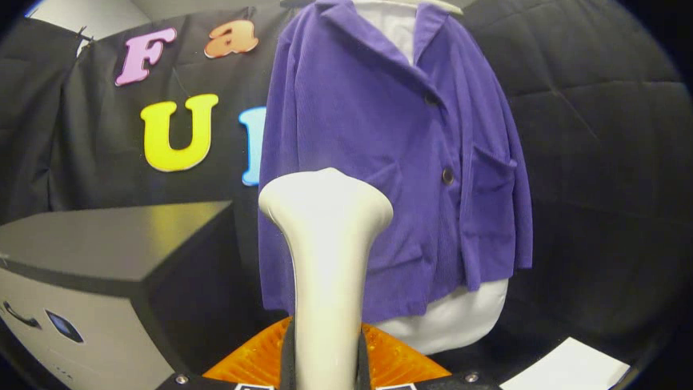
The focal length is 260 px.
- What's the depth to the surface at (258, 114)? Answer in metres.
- About 0.853 m.
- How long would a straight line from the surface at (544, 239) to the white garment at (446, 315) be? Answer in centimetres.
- About 55.0 cm.
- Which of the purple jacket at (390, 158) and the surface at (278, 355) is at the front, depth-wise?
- The surface at (278, 355).
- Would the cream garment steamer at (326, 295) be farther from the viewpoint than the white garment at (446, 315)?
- No.
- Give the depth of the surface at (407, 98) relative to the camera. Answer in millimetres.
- About 348 mm.
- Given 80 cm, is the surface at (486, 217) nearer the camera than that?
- Yes.
